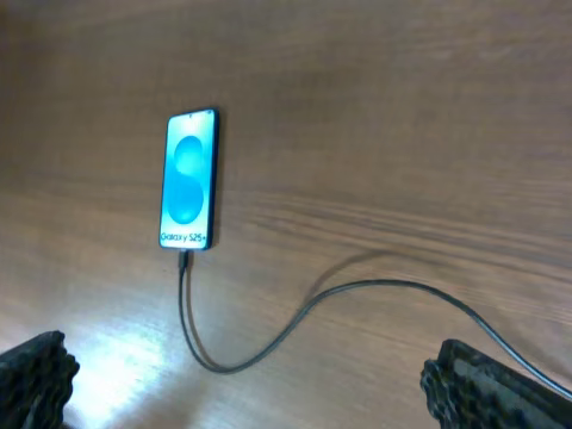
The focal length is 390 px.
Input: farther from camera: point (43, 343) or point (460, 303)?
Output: Point (460, 303).
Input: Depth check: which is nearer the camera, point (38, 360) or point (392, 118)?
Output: Point (38, 360).
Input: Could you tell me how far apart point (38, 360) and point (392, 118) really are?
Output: Around 32.8 cm.
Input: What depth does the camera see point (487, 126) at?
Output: Around 31.4 cm.
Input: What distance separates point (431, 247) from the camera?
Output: Around 32.2 cm.
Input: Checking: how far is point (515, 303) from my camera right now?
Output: Around 29.4 cm.
